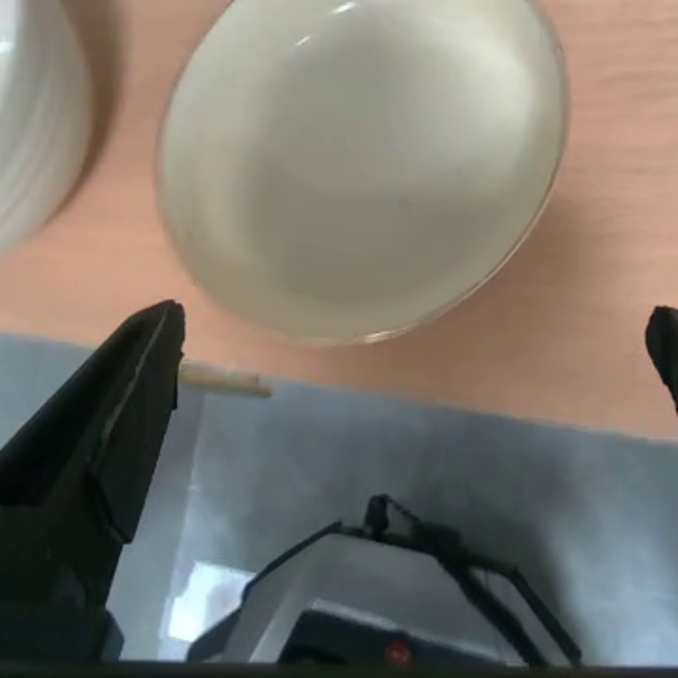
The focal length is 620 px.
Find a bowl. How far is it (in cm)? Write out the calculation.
Location: (366, 125)
Edge pixels: (157, 172), (556, 172)
Size in the image = 556 - 157 = 399 px
Actual size ≈ 14.3 cm
Distance = focal length · actual size / size in the image = 620 · 14.3 / 399 = 22.2 cm
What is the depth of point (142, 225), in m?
0.270
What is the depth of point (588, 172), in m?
0.218
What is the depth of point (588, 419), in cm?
19.7
